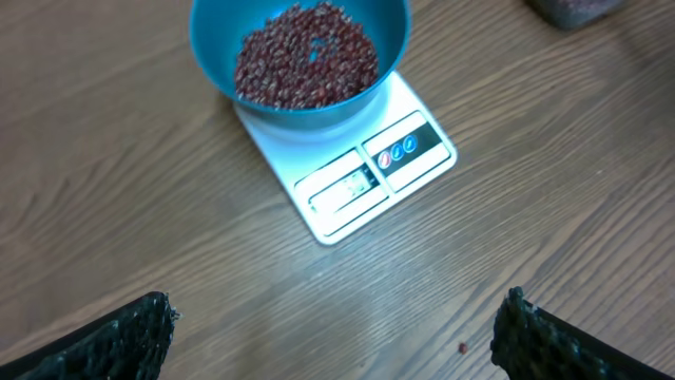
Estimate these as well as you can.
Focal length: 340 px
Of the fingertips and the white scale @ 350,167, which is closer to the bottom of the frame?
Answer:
the fingertips
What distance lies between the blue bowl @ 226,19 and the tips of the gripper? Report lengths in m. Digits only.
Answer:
0.288
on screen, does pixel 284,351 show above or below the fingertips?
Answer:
below
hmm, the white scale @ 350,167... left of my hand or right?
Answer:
right
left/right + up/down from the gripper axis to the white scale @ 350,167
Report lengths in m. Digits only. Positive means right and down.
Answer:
0.011, 0.046
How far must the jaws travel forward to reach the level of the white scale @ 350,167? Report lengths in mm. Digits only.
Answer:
219
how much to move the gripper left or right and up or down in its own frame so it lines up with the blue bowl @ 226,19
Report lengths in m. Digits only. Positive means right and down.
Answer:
-0.098, -0.076
